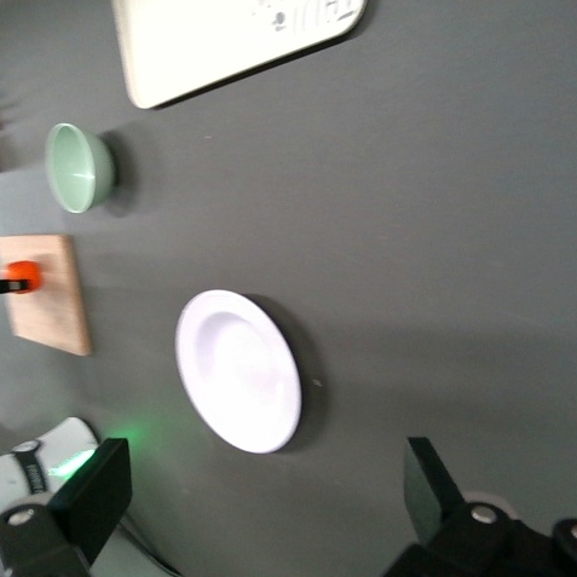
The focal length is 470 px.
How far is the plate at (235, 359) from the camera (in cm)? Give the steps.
Real size ≈ 21.9 cm
Edge pixels: (204, 292), (272, 451)
Size in the image = √((272 − 204)² + (451 − 292)²) = 173 px
Depth = focal length × real size ÷ size in the image = 470 × 21.9 ÷ 173 = 59.5 cm
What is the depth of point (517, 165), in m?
0.379
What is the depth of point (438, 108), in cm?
40.9
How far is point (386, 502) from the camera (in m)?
0.539
